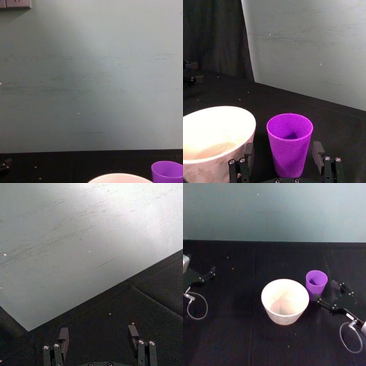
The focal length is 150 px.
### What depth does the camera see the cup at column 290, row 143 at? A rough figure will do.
It's about 185 mm away.

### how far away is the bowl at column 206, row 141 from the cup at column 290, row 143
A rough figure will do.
Close to 167 mm.

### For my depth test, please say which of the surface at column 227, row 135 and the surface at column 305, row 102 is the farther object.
The surface at column 305, row 102 is further.

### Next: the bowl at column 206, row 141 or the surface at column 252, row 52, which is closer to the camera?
The bowl at column 206, row 141, I think.

